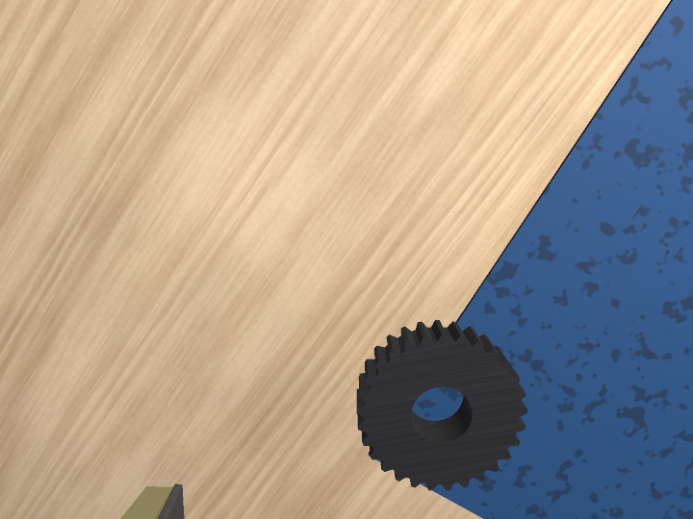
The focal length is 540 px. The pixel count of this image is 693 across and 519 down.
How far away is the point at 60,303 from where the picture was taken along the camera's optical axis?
137 millimetres

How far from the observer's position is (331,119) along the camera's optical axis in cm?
12.6

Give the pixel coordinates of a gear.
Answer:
[451,436]

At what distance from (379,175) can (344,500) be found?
0.09 metres

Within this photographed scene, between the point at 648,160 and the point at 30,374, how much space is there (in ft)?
0.53

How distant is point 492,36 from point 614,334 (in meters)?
0.08

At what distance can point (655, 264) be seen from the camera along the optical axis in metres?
0.13

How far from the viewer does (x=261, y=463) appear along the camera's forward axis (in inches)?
5.70

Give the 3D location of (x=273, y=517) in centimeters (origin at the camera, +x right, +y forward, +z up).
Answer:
(-2.0, 14.8, -7.1)

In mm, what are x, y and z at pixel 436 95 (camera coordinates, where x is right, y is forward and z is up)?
(21, 125, 38)

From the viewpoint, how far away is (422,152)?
0.13 metres

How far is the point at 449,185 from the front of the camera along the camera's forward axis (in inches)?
5.08

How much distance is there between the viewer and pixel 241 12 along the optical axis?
0.400 ft

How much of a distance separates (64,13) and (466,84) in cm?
9.3

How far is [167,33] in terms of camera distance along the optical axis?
0.12 meters
